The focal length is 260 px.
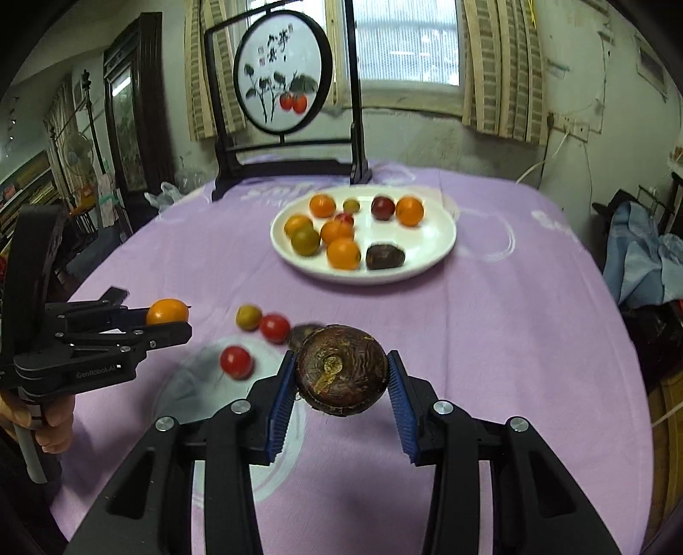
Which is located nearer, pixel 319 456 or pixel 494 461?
pixel 494 461

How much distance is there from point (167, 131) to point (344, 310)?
1.739 metres

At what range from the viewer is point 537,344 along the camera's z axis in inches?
8.31

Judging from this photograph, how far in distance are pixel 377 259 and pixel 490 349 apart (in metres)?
0.156

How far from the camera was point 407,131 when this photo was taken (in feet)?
3.045

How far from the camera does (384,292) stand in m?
0.291

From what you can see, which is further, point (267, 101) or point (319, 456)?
point (267, 101)

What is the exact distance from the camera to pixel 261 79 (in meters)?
0.411

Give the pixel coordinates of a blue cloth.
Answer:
(636, 255)

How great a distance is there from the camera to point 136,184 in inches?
48.86

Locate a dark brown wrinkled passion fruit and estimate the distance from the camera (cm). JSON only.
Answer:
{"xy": [341, 377], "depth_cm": 10.4}

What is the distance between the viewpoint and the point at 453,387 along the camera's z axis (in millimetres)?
199

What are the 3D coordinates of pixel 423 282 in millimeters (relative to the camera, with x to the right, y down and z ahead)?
(93, -10, 297)

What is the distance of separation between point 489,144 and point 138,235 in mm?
1224

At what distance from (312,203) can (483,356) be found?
0.331 m

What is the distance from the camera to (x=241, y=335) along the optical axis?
257 mm

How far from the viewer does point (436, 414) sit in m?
0.071

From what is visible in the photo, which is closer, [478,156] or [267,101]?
[267,101]

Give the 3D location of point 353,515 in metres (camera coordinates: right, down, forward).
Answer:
(0.007, 0.153, 0.130)
